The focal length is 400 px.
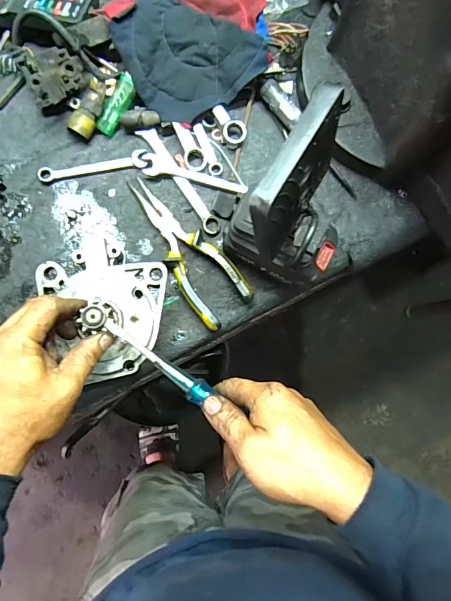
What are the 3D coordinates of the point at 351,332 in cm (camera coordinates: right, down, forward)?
(40.7, 10.3, 130.2)

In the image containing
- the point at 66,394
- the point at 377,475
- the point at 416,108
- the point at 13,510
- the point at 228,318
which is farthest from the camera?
the point at 13,510

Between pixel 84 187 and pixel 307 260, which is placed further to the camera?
pixel 84 187

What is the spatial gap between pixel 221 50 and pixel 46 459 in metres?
1.192

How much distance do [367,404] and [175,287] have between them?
3.370 feet

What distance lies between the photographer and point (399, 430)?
4.205 ft

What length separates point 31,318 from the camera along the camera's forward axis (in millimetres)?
322

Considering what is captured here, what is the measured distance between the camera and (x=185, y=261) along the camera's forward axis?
0.479 metres

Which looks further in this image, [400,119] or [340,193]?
[340,193]

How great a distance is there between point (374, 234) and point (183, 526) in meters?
0.444

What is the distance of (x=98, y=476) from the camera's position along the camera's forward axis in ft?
3.983

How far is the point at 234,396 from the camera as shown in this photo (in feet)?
1.110

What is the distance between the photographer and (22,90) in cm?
47.5

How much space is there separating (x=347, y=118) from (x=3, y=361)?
0.436 m

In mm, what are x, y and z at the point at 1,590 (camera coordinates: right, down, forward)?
(-647, 840, 1163)

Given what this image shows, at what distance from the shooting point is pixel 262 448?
28.9cm

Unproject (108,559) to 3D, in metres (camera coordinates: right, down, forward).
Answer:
(-0.142, 0.315, 0.488)

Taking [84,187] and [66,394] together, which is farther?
[84,187]

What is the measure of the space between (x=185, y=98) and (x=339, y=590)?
50.2 centimetres

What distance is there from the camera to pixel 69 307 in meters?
0.351

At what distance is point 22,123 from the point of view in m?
0.475

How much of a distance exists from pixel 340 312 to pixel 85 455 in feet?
2.963

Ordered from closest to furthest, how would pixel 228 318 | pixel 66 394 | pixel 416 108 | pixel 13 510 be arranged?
pixel 66 394, pixel 416 108, pixel 228 318, pixel 13 510
